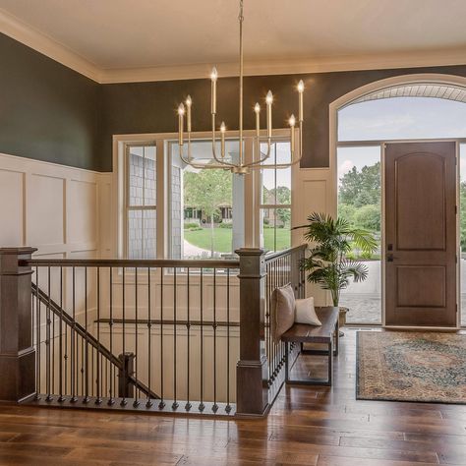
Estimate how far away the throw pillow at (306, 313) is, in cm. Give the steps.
Opposite edges: (309, 297), (309, 325)
True size: about 23.3 cm
Apparent size = 325 - 297 = 28 px
Focal length: about 540 px
Depth = focal length * true size / apparent size = 540 * 23.3 / 28 = 449.4 cm
